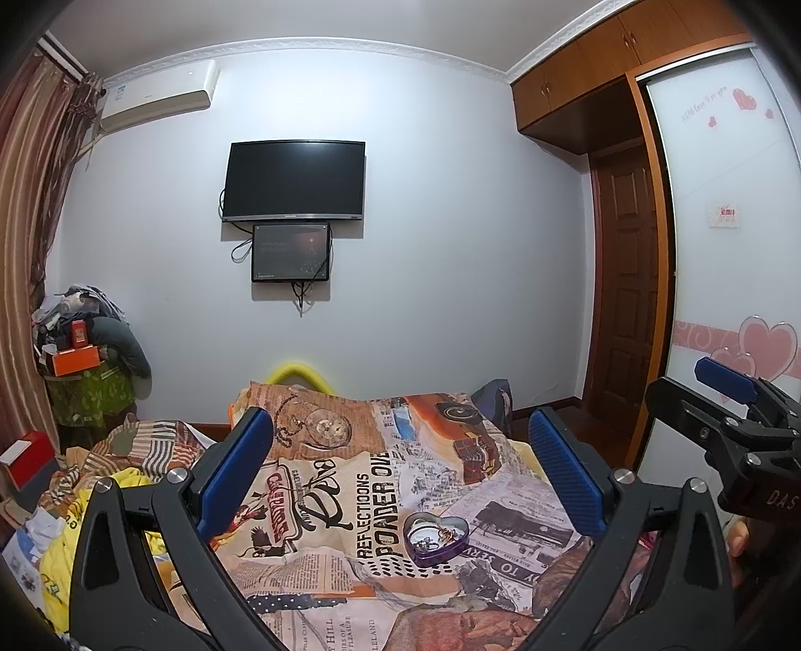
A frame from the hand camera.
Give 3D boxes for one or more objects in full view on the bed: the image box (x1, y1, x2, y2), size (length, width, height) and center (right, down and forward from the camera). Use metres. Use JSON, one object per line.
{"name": "purple heart-shaped tin", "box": [404, 512, 469, 568], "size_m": [0.095, 0.092, 0.022], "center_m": [0.054, 0.319, 0.383]}

